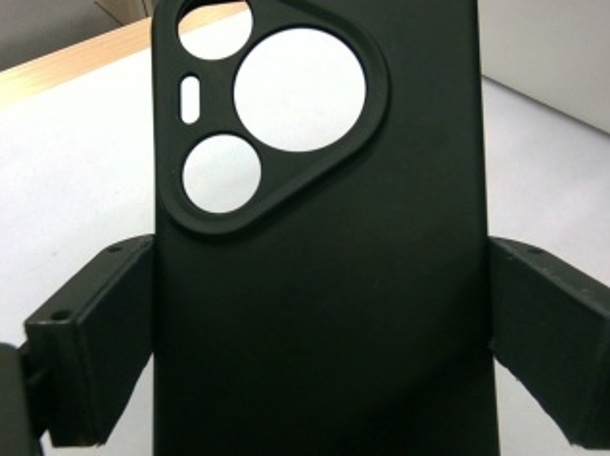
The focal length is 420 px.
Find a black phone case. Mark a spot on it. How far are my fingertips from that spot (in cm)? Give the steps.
Where the fingertips would meet: at (319, 257), depth: about 11.4 cm
Black phone case: at (325, 359), depth: about 8.6 cm
Ahead = object depth - fingertip depth = 8.6 - 11.4 = -2.8 cm
Right of the fingertips: about -0.1 cm
Down from the fingertips: about 1.9 cm
Straight-line distance = sqrt(ahead^2 + right^2 + down^2) = sqrt((-2.8)^2 + (-0.1)^2 + 1.9^2) = 3.4 cm
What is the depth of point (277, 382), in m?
0.086
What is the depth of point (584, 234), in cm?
24.0
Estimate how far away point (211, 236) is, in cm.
8.5
